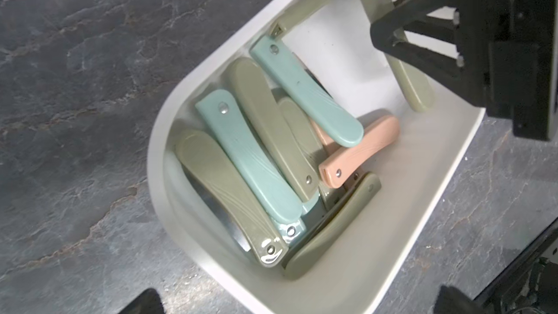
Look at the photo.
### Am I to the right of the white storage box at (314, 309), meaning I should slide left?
No

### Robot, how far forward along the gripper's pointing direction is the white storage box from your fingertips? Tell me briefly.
It's 5.1 centimeters.

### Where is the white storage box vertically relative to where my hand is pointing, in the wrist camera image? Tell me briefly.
You need 8.0 centimeters down.

